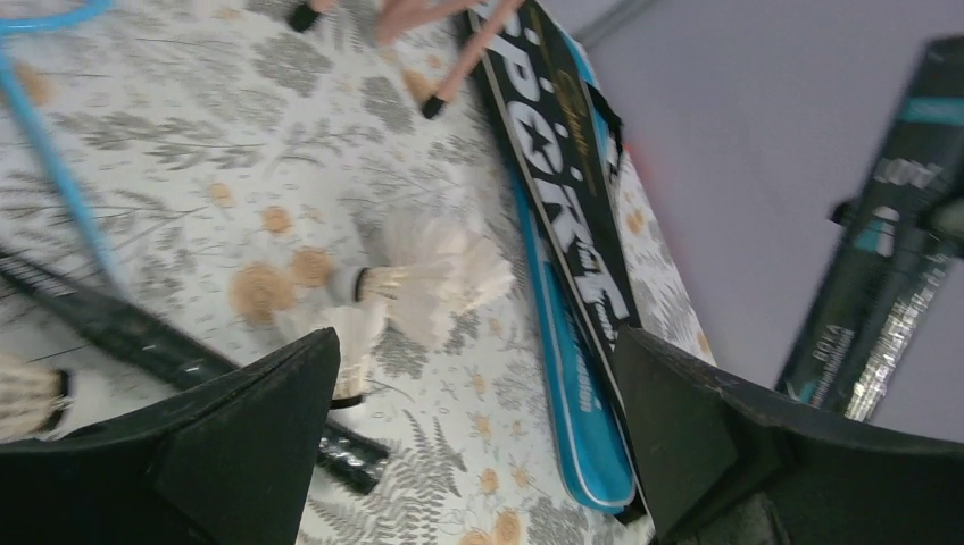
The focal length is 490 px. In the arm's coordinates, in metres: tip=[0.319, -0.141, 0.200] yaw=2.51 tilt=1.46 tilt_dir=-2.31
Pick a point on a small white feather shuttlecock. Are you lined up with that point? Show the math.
Small white feather shuttlecock: at (55, 402)
Going straight down, the gripper lands at: (240, 441)
Offset right in the image ~ -0.084 m
Offset up in the image ~ -0.003 m
Image right, in the arm's axes = (cos(yaw), sin(yaw)) = (cos(2.51), sin(2.51)) = (-0.807, 0.590)
Image up, in the arm's axes = (-sin(yaw), cos(yaw)) = (-0.590, -0.807)
Move = offset right * image right + offset up * image up = -0.084 * (-0.807, 0.590) + (-0.003) * (-0.590, -0.807) = (0.070, -0.047) m
New position = tip + move = (0.319, -0.141) + (0.070, -0.047) = (0.389, -0.188) m
Length of the move = sqrt(0.070**2 + (-0.047)**2) = 0.084 m
Lined up (within 0.02 m)? 0.084 >= 0.02, so no
